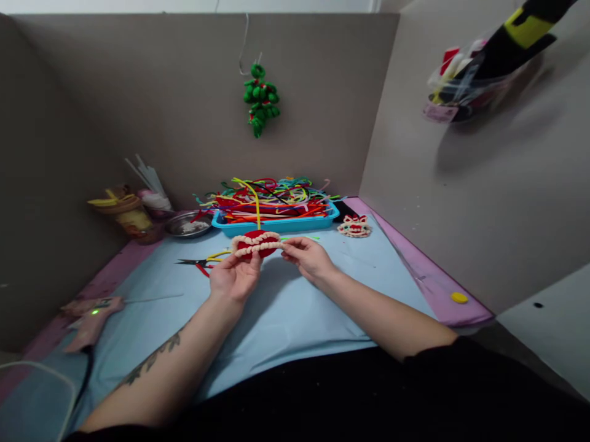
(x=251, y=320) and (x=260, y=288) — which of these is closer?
(x=251, y=320)

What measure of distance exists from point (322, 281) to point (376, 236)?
29.6 cm

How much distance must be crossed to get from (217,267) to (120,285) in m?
0.261

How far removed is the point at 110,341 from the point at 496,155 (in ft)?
2.393

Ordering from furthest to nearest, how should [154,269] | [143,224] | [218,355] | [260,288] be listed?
[143,224]
[154,269]
[260,288]
[218,355]

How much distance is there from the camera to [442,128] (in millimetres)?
370

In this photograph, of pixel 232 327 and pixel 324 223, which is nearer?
pixel 232 327

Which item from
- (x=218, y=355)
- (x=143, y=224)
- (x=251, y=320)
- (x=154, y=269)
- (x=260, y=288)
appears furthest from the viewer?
(x=143, y=224)

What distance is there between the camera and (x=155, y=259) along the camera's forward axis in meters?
0.495

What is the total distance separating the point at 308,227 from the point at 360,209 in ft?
0.763

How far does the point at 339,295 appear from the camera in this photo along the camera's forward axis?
1.053 feet

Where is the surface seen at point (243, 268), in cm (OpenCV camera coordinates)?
(-9.8, 11.9, 36.7)

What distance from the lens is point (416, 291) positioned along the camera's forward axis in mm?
391

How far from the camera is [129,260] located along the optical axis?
0.493m

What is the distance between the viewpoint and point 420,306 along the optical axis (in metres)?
0.364

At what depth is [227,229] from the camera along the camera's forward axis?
551 mm

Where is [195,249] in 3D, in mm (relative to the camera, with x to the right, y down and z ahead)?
(-276, 105, 533)

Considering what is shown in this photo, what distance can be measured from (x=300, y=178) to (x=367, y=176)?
9.33 inches

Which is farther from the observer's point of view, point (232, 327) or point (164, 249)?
point (164, 249)

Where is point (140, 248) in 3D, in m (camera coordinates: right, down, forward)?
(-0.431, 0.102, 0.539)

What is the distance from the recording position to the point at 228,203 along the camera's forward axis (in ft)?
1.897

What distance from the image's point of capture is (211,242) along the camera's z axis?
56.1 cm

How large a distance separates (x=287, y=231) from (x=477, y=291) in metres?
0.438
